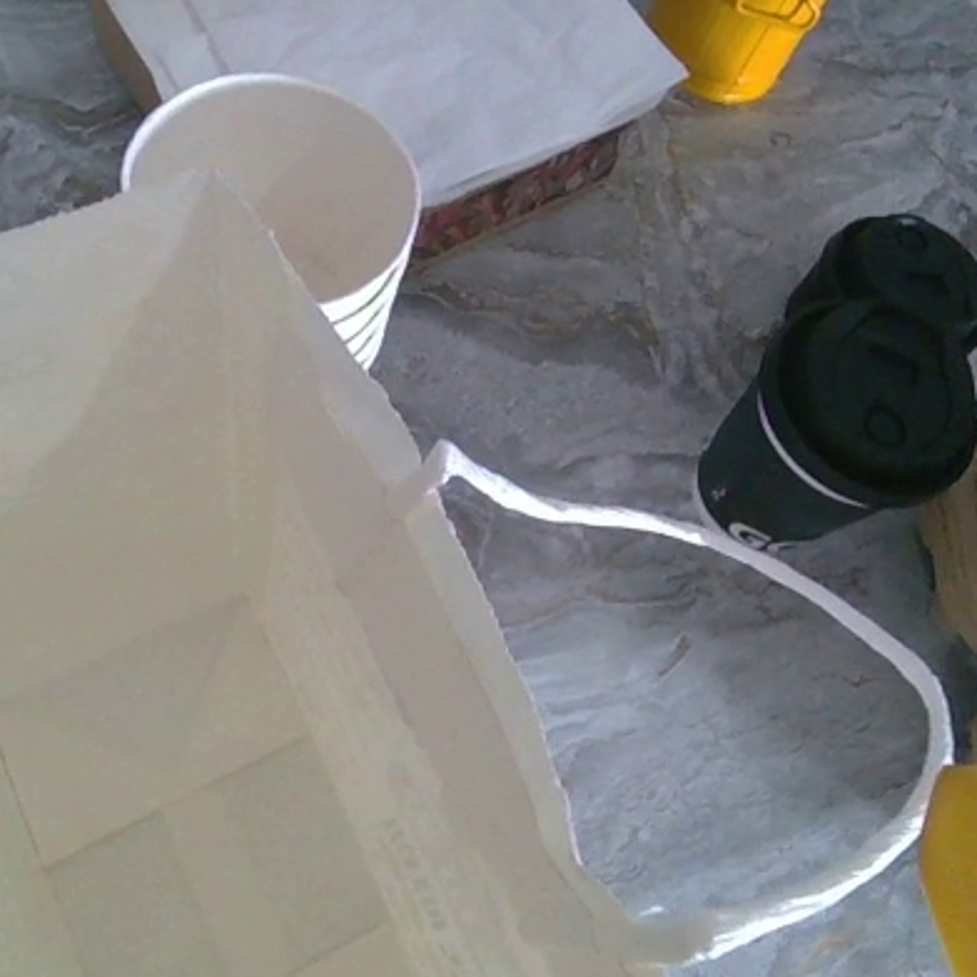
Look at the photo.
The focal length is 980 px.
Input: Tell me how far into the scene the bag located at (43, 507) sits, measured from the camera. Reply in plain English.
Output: It's 10.0 in away.
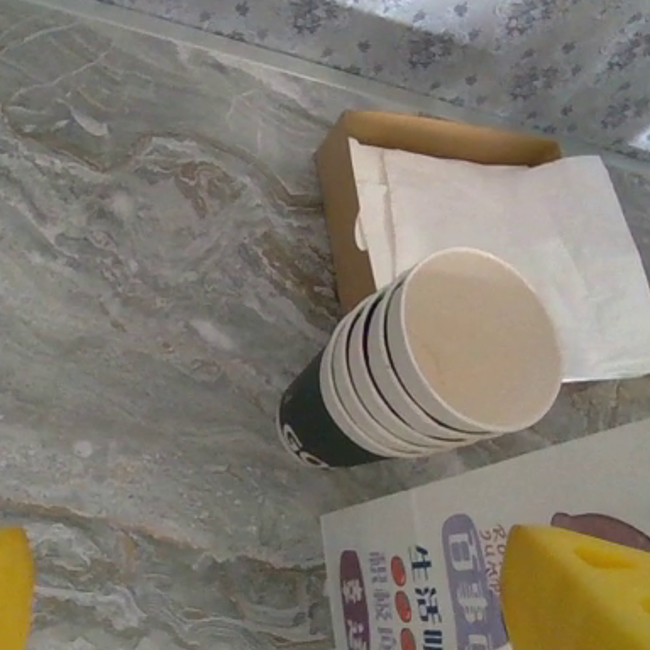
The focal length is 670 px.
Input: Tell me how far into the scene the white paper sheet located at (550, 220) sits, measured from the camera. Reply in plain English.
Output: It's 21.7 in away.
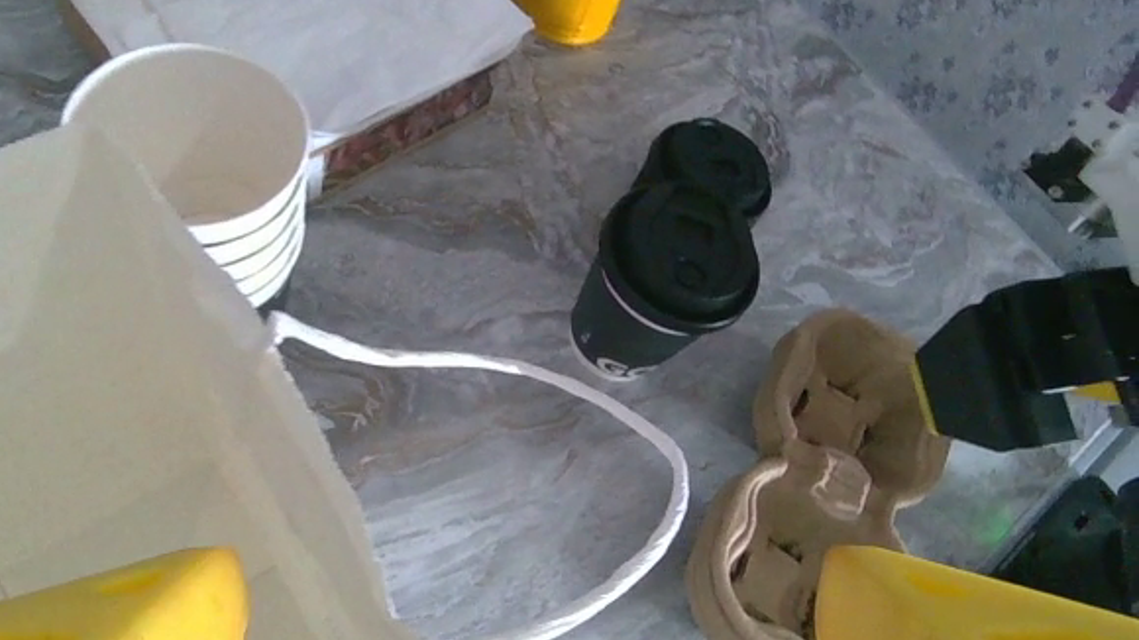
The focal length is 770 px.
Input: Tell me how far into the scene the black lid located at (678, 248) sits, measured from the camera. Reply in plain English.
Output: It's 15.6 in away.
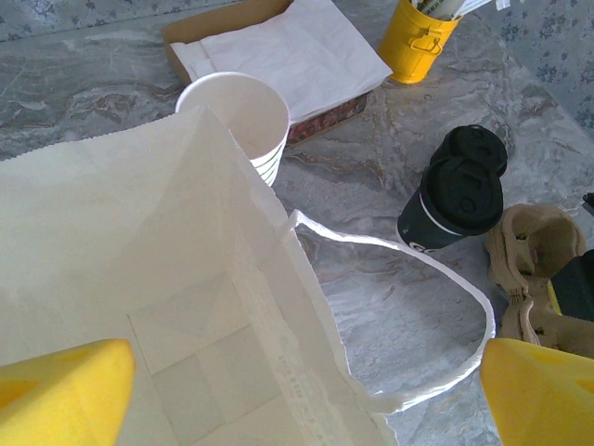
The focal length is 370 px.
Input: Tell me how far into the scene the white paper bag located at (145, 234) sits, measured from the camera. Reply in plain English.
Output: It's 9.5 in away.
